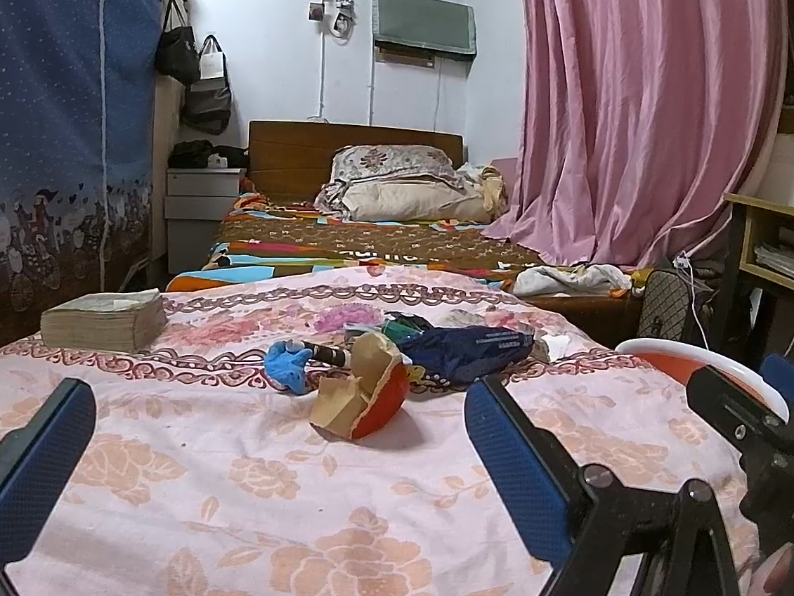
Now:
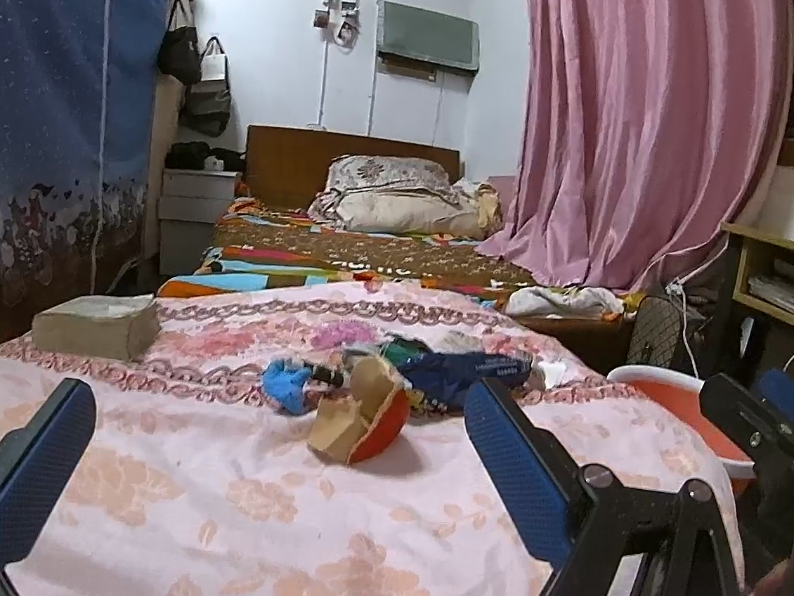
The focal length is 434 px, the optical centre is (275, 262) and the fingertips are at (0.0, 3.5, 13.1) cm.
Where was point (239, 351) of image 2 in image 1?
[244, 338]
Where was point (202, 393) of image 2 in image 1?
[207, 379]
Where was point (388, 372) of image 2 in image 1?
[386, 346]
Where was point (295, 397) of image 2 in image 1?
[296, 377]
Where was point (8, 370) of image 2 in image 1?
[16, 367]
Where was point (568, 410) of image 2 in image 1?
[571, 382]
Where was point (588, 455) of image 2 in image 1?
[591, 426]
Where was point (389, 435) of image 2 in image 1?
[389, 409]
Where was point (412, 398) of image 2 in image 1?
[413, 374]
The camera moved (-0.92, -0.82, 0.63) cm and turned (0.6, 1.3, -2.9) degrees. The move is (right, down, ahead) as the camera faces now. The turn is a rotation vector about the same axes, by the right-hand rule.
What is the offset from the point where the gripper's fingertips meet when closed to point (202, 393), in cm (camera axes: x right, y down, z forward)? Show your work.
Match in image 1: (207, 379)
Lens distortion: too large to triangulate
Depth by eye ≈ 28.5 cm
Right of the camera ≈ -5.0 cm
Down from the camera ≈ 9.0 cm
From the fingertips = (right, down, depth) − fingertips = (-5.0, 9.0, 28.5) − (0.0, 3.5, 13.1) = (-5.0, 5.5, 15.4) cm
Is that point where the fingertips would close? no
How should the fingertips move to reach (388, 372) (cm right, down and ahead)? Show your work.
Match in image 1: (386, 346)
Lens distortion: too large to triangulate
Depth by eye ≈ 23.5 cm
Right of the camera ≈ 6.5 cm
Down from the camera ≈ 6.2 cm
From the fingertips = (right, down, depth) − fingertips = (6.5, 6.2, 23.5) − (0.0, 3.5, 13.1) = (6.5, 2.7, 10.4) cm
Is that point where the fingertips would close? no
